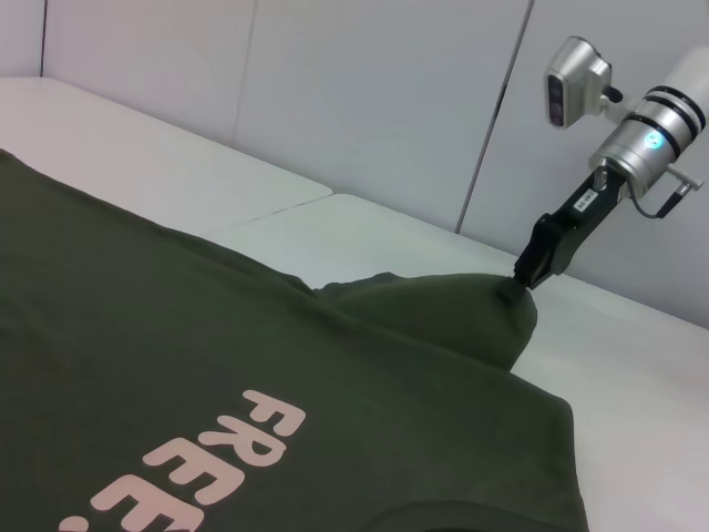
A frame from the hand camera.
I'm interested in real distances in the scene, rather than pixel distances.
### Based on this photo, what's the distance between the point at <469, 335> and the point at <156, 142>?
Roughly 57 cm.

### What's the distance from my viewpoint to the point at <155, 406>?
Roughly 42 cm.

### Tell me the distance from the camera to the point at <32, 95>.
Roughly 100 cm.

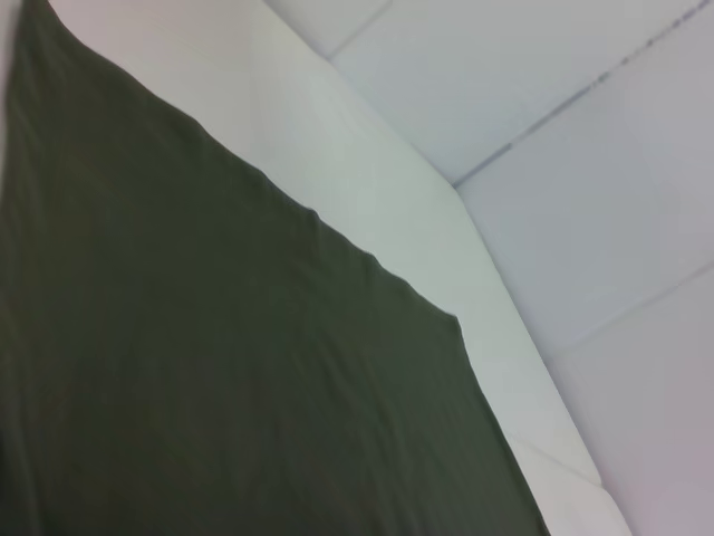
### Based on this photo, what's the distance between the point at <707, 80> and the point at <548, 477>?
Roughly 66 cm.

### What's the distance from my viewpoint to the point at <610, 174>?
Roughly 105 cm.

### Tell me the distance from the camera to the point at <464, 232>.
Roughly 107 cm.

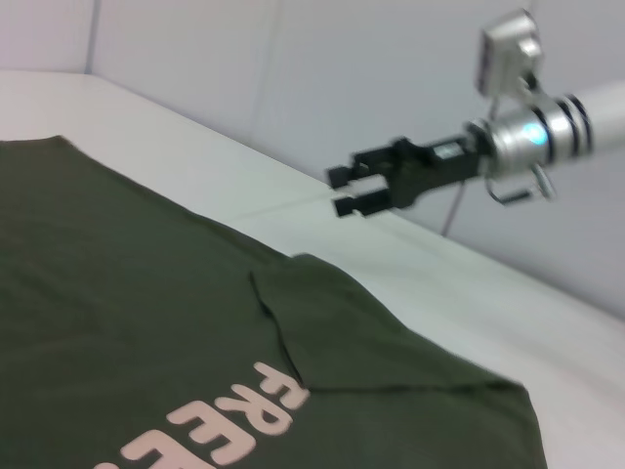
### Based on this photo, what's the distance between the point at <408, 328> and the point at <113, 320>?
Roughly 27 cm.

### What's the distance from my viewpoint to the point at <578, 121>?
Roughly 53 cm.

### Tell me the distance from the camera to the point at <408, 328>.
Roughly 56 cm.

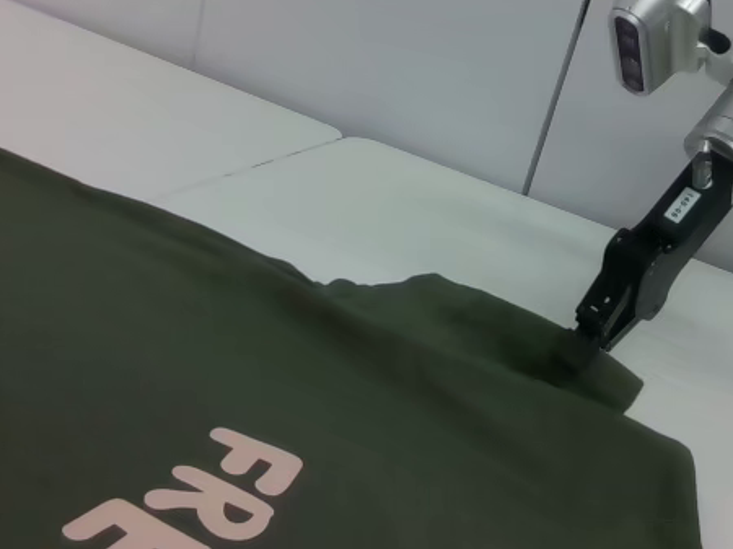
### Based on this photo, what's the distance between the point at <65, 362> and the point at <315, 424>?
Roughly 12 cm.

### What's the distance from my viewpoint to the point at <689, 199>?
Roughly 55 cm.

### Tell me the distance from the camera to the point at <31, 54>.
Roughly 93 cm.

